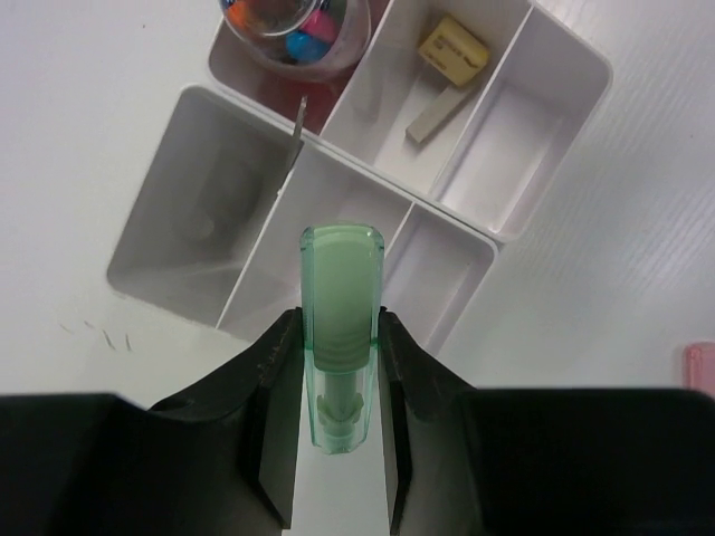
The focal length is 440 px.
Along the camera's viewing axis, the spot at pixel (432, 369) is 9.3 cm out.
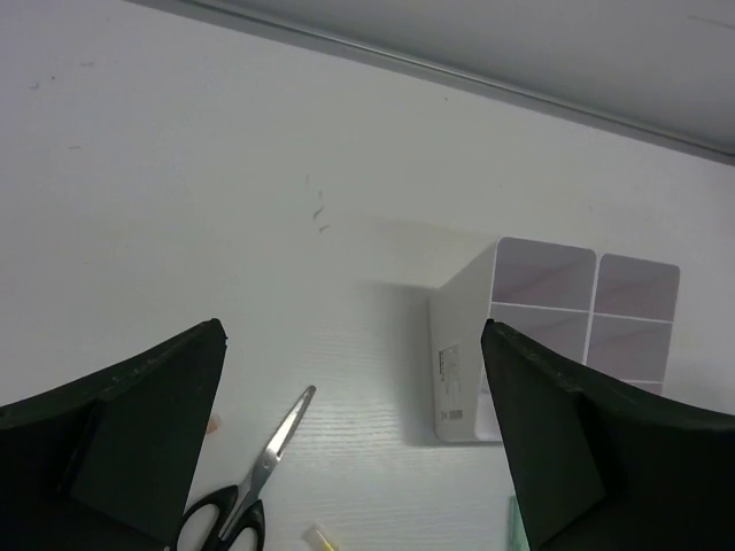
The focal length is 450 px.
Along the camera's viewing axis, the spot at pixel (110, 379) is 9.5 cm out.
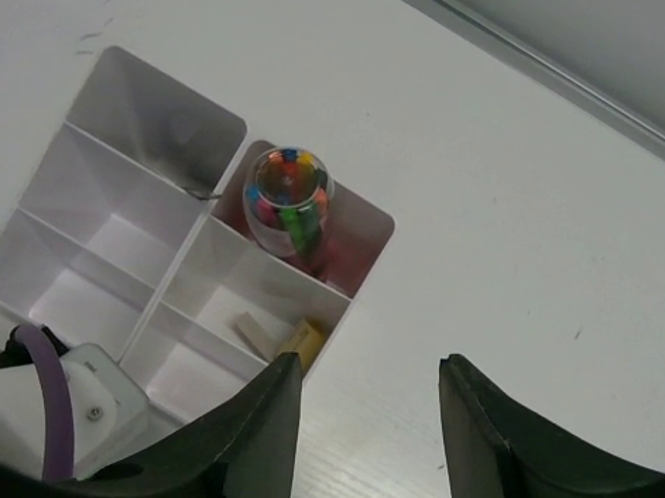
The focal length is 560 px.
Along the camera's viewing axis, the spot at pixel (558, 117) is 52.4 cm out.
